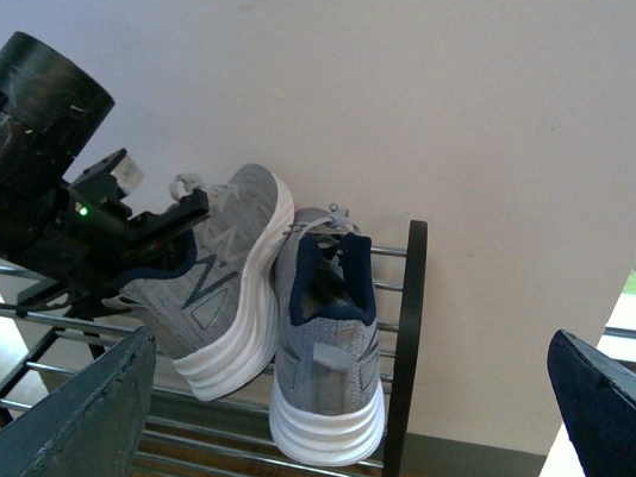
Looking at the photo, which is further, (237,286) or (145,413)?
(237,286)

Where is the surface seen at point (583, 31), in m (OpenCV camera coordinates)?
(0.235, -0.184, 0.419)

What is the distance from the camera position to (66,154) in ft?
0.894

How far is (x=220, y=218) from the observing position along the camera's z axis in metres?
0.362

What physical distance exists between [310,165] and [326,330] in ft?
0.885

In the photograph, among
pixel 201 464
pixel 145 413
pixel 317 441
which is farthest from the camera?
pixel 201 464

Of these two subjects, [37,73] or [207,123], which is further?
[207,123]

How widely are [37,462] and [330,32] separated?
1.521 ft

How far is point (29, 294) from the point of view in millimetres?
339

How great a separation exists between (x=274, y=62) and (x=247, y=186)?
0.534 feet

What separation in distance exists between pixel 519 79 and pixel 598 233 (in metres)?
0.202

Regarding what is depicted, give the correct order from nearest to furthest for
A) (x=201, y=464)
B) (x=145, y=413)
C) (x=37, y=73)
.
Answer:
(x=145, y=413) < (x=37, y=73) < (x=201, y=464)

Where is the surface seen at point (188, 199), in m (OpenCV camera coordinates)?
(-0.090, -0.027, 0.329)

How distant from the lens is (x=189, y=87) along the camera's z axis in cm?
52.3

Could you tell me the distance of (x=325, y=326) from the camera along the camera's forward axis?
0.317m

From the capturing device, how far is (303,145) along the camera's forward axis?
53.2 centimetres

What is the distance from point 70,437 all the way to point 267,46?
46.9 cm

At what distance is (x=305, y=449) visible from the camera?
12.98 inches

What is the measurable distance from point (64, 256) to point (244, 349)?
137 millimetres

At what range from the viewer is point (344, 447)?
1.079 feet

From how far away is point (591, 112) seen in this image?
45.5cm

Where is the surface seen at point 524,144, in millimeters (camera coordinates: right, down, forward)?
(211, -96, 484)

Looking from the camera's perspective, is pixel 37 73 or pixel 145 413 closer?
pixel 145 413
